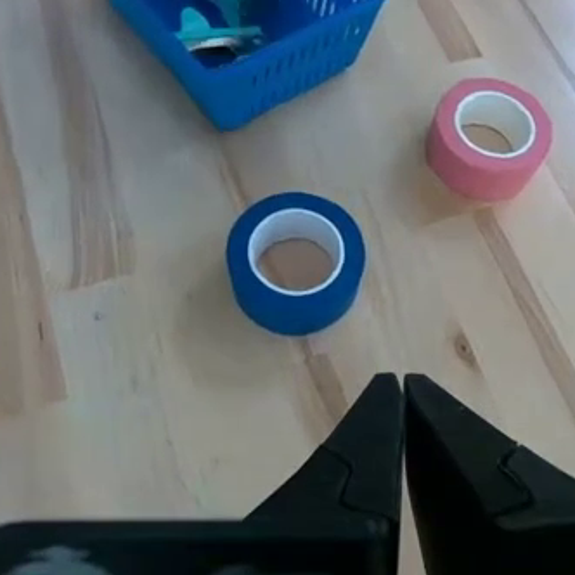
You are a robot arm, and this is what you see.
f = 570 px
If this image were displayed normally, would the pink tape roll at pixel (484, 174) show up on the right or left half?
Right

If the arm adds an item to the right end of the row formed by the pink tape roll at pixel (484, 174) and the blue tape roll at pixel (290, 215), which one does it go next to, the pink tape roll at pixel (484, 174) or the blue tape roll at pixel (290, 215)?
The pink tape roll

